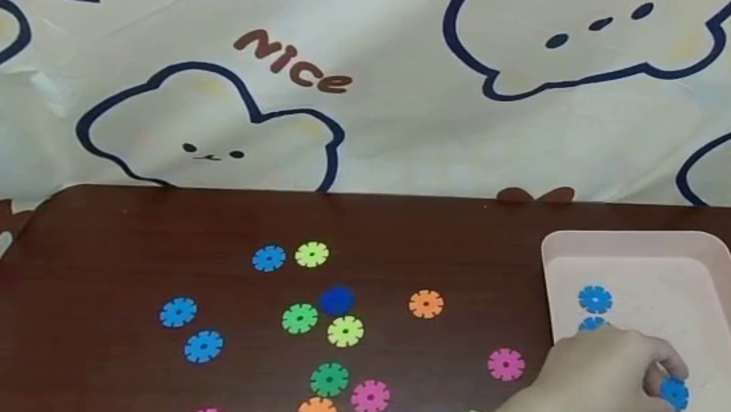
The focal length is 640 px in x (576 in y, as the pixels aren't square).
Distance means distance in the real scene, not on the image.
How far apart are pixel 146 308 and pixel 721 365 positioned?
0.533 meters

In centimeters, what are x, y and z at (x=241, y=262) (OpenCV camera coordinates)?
(-12.1, 6.0, 68.0)

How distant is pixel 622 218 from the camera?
2.252 ft

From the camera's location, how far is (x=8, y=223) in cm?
71.7

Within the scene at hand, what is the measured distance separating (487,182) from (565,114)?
135 millimetres

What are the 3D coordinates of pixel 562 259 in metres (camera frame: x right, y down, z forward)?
(0.193, 0.059, 0.613)

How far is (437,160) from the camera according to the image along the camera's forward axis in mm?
695

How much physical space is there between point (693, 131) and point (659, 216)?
14.3 centimetres

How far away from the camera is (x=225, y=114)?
1.987ft

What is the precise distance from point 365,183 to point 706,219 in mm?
388

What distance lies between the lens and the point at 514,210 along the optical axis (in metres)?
0.703

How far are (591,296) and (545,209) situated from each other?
0.445 ft

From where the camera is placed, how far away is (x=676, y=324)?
58.8cm

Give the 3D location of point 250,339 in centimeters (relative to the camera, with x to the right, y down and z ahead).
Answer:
(-10.0, 13.1, 62.1)

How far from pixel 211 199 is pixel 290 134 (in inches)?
5.94

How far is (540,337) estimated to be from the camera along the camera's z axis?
0.598 meters

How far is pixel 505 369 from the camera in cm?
57.7

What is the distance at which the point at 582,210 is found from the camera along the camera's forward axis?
27.59 inches
